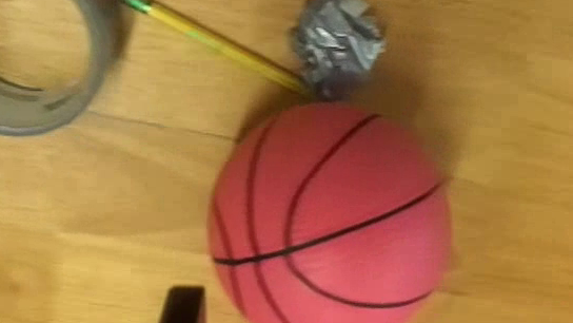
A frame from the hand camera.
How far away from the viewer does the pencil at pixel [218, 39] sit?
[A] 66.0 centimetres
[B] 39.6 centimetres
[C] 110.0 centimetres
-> [B]
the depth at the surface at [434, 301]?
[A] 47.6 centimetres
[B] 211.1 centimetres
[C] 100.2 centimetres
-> [A]
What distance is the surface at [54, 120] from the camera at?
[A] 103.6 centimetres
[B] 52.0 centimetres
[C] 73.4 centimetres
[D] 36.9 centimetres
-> [D]
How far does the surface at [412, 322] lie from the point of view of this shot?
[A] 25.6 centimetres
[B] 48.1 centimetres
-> [B]
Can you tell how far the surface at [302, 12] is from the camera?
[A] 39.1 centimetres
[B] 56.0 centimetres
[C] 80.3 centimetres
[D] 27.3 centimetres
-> [A]
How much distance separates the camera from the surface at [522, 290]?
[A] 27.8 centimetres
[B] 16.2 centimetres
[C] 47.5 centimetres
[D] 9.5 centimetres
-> [C]
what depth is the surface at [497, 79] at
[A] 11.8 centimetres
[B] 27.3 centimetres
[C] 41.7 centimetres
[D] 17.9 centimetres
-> [C]
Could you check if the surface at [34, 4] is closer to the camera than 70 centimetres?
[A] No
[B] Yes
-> [B]
